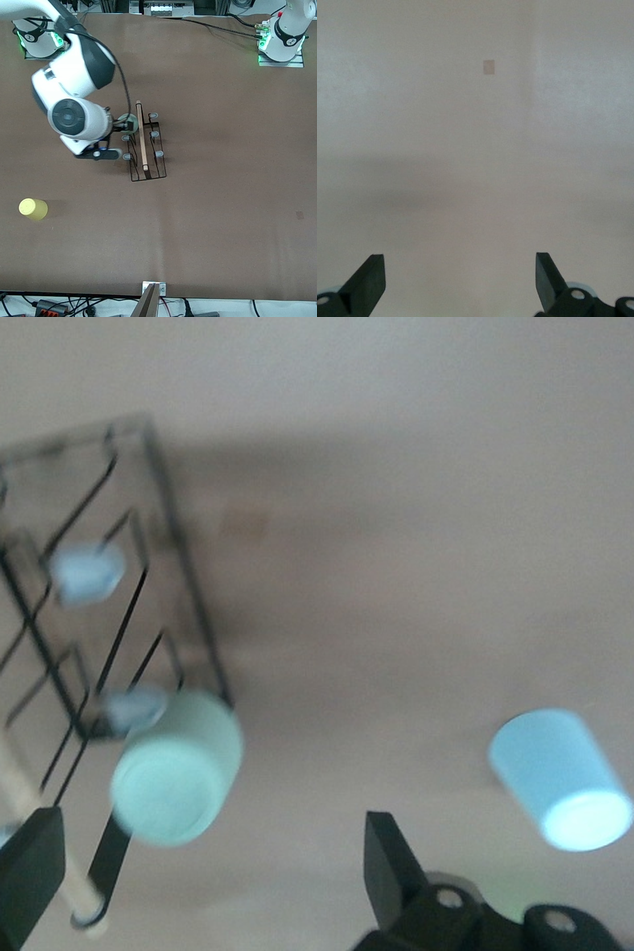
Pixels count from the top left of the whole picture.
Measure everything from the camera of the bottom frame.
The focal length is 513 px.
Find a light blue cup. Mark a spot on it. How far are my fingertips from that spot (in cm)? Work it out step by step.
Where the fingertips would meet: at (219, 822), depth ≈ 16.4 cm
Light blue cup: at (559, 780), depth ≈ 35.0 cm
Forward = object depth - fingertip depth = 35.0 - 16.4 = 18.6 cm
Right of the fingertips ≈ 22.2 cm
Down from the fingertips ≈ 4.0 cm
Straight-line distance = √(forward² + right² + down²) = √(18.6² + 22.2² + 4.0²) = 29.2 cm
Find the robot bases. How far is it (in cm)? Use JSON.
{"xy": [19, 879], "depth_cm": 12.1}
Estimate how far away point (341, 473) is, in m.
0.322
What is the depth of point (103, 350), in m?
0.296
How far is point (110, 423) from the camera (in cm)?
31.5
